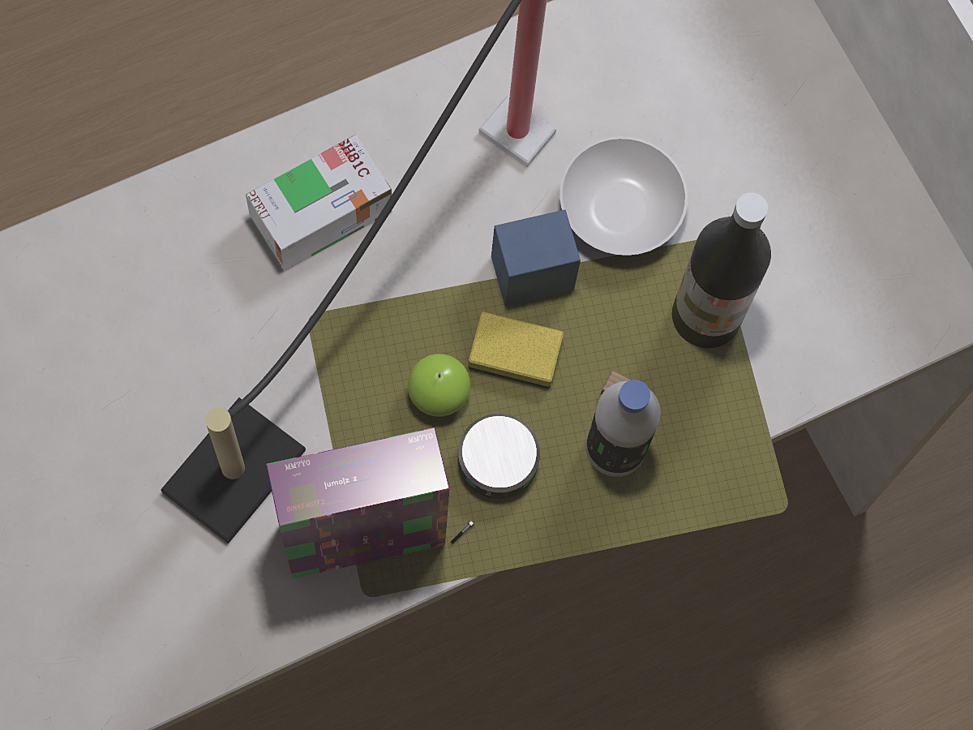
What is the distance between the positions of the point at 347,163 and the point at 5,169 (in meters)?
1.10

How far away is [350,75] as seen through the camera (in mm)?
3147

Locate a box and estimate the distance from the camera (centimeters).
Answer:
(361, 502), 186.2 centimeters

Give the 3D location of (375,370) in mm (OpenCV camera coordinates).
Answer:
(-118, 6, 2143)

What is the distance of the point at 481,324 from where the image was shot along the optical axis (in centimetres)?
213.7

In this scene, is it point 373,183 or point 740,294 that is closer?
point 740,294

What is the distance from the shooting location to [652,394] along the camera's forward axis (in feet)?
6.56

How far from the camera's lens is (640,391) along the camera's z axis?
1949mm

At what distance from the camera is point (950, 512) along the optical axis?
2962 mm

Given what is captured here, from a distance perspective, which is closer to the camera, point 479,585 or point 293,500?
point 293,500

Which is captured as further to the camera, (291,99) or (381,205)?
(291,99)

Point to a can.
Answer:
(498,456)

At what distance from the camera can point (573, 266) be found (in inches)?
82.93

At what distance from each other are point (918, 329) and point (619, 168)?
369 millimetres

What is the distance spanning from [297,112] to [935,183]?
0.70 metres

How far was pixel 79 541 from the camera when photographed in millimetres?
2074

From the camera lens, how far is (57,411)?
2.12 meters

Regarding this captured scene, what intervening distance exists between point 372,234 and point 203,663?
46.9cm

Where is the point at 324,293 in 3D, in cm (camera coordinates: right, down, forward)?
(-17.4, -7.7, 216.9)
